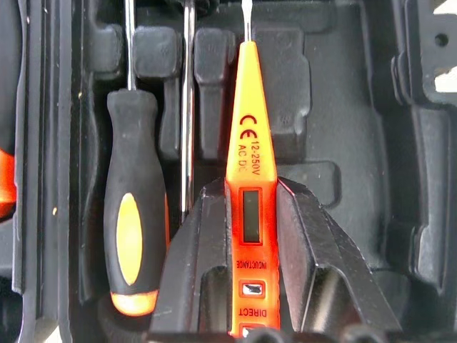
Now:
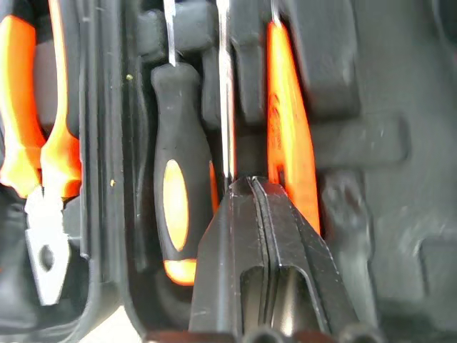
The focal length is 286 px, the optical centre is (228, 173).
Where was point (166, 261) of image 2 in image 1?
[114, 295]
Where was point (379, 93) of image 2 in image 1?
[320, 142]
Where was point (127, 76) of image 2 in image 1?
[78, 95]
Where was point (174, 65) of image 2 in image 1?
[134, 92]
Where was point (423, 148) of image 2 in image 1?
[350, 194]
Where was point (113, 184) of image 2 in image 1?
[56, 212]
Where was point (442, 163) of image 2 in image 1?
[362, 208]
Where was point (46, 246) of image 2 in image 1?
out of view
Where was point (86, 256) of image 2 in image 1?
[18, 291]
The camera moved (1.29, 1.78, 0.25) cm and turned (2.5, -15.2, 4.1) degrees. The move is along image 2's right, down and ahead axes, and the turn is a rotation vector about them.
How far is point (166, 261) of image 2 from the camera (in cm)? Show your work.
In image 1: (114, 295)
Lens distortion: small
Corrected for the turn = (114, 295) rotated by (-2.5, 15.2, -4.1) degrees = (203, 307)
Shift in y = 307 − 261 = 46 px
Pixels from centre = 307 − 173 = 134 px
Depth = (focal length × move down − pixels from centre × move ahead) / shift = (286 × 1.78 − 134 × 0.25) / 46 = (509.08 − 33.5) / 46 = 475.58 / 46 = 10.3 cm
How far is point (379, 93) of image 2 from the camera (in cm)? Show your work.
In image 1: (320, 142)
Lens distortion: small
Corrected for the turn = (320, 142) rotated by (-2.5, 15.2, -4.1) degrees = (411, 141)
Shift in y = 141 − 93 = 48 px
Pixels from centre = 141 − 173 = -32 px
Depth = (focal length × move down − pixels from centre × move ahead) / shift = (286 × 1.78 − (-32) × 0.25) / 48 = (509.08 − (-8)) / 48 = 517.08 / 48 = 10.8 cm
